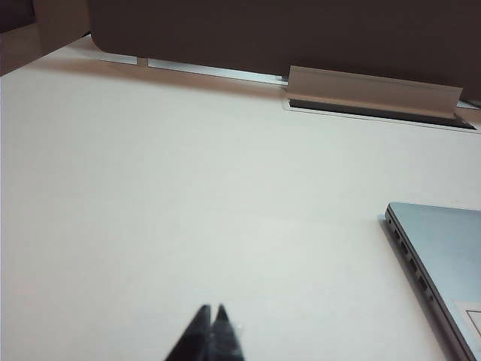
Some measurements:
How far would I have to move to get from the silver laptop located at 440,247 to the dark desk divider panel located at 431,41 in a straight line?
54.4 centimetres

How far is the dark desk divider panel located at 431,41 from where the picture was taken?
69.6 centimetres

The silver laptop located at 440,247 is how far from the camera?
32.3 centimetres

